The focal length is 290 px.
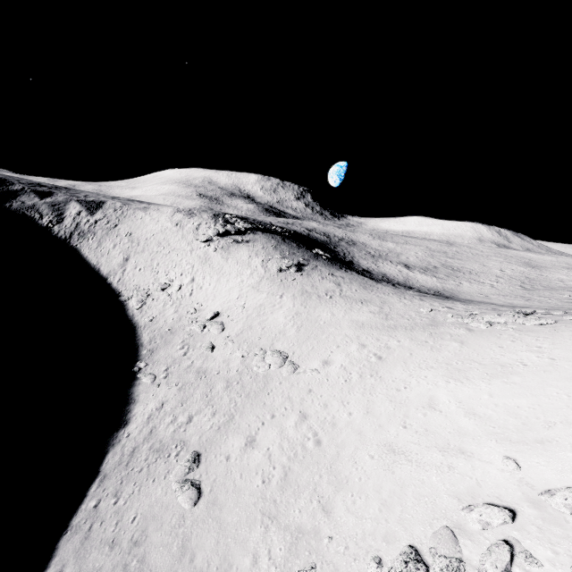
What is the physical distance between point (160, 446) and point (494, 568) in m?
15.7

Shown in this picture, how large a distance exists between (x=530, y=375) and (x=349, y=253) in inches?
1995

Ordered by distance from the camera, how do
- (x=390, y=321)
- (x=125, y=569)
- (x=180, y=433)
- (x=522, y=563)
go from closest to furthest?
(x=522, y=563), (x=125, y=569), (x=180, y=433), (x=390, y=321)

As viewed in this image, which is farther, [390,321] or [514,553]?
[390,321]

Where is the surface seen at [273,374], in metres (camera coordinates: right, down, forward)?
(-0.92, 6.72, 21.83)

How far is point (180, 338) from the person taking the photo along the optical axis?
28.8m

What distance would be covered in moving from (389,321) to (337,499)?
17.2m

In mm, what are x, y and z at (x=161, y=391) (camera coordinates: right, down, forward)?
(-9509, 8077, 21812)

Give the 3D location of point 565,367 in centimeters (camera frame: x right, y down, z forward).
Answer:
(1323, 387, 1355)

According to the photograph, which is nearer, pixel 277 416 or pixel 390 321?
pixel 277 416

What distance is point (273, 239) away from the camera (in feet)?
155

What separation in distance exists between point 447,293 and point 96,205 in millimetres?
56164

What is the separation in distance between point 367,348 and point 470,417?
972 centimetres

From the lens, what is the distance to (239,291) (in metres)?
34.9

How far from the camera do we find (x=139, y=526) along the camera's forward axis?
11805 mm

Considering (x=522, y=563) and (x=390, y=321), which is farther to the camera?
(x=390, y=321)

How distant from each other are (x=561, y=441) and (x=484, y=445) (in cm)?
238

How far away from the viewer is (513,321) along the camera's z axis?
2041 centimetres

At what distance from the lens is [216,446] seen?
15945 millimetres

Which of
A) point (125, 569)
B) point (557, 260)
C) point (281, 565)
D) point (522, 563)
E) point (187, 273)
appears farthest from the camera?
point (557, 260)

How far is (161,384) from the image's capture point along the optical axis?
892 inches

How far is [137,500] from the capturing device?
13.1 m

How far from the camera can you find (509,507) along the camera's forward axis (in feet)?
29.2
